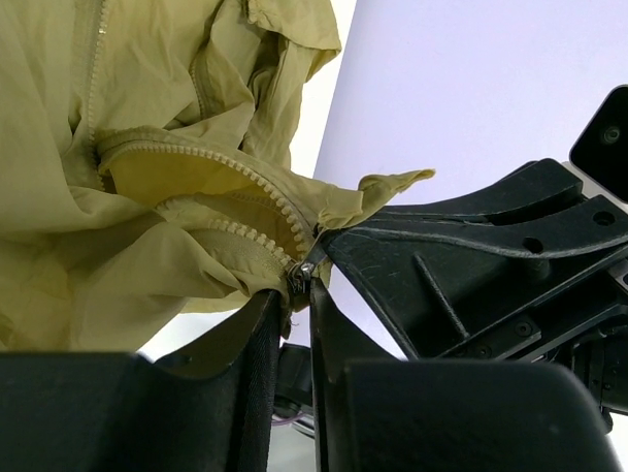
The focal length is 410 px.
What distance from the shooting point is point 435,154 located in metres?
0.72

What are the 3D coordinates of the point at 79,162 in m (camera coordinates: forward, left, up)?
(0.214, 0.126, 0.039)

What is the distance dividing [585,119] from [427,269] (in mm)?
678

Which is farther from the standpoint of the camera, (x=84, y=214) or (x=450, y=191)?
(x=450, y=191)

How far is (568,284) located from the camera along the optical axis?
15.4 centimetres

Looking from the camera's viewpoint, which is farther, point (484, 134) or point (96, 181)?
point (484, 134)

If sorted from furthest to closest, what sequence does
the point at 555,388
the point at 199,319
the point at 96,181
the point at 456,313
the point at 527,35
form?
1. the point at 527,35
2. the point at 199,319
3. the point at 96,181
4. the point at 456,313
5. the point at 555,388

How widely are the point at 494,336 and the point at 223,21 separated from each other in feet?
0.99

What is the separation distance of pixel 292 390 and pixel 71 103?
16.68 inches

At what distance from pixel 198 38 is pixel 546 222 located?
0.912 ft

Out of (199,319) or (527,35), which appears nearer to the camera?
(199,319)

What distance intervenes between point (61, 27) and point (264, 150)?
23.3 centimetres

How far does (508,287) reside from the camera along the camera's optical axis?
16.0 cm

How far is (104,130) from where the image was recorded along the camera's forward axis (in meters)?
0.22

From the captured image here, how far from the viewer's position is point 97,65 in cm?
21.6

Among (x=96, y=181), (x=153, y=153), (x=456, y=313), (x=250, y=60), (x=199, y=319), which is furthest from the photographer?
(x=199, y=319)

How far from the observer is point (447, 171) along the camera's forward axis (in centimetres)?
72.3

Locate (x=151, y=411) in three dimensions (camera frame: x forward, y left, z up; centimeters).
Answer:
(4.0, 1.6, -1.7)

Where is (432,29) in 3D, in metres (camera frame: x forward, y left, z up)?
(0.687, -0.203, 0.354)

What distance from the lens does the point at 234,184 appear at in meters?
0.17

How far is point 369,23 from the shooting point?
0.71 metres

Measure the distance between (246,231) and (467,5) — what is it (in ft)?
2.30

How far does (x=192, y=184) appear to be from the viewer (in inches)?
7.15
